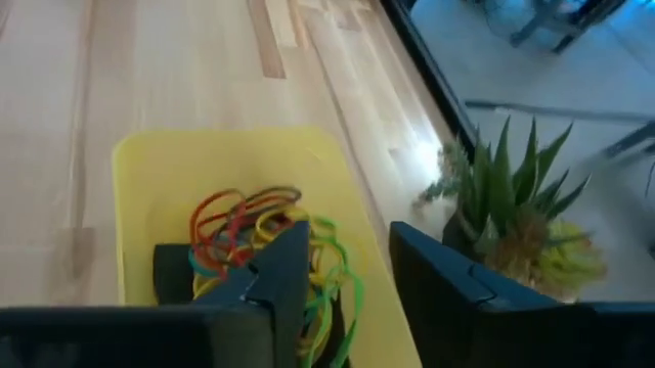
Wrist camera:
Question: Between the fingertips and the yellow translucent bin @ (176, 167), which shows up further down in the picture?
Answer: the fingertips

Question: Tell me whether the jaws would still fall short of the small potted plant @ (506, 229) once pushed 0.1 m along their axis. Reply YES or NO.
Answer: NO

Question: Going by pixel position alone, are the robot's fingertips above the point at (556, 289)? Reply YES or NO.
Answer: YES

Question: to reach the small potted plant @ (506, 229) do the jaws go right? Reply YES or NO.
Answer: YES

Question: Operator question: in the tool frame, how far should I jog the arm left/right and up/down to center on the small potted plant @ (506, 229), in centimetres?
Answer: right by 9.8 cm, down by 4.2 cm

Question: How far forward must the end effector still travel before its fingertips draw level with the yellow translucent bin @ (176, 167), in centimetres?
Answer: 9.0 cm

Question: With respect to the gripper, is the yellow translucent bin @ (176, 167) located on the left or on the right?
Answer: left

